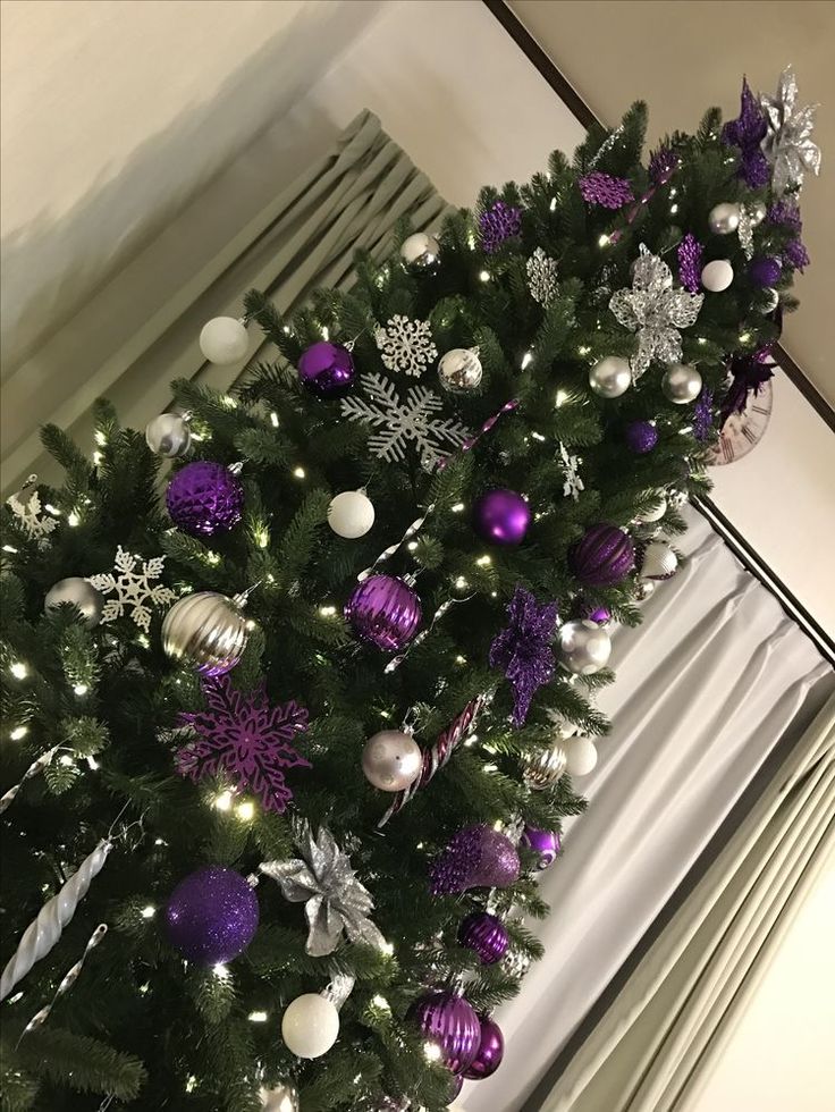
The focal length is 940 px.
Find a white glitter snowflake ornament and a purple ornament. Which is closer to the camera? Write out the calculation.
White glitter snowflake ornament: pixel (133, 588), depth ≈ 91.7 cm
Purple ornament: pixel (212, 916), depth ≈ 73.9 cm
Compare the depths: 73.9 < 91.7
Closer: purple ornament
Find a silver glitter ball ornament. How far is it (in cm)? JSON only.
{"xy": [207, 631], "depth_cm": 83.2}
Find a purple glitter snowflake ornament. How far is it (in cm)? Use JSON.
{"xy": [244, 741], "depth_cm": 82.9}
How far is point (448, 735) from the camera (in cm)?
94.5
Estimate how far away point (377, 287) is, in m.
1.162
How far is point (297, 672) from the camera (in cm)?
97.5
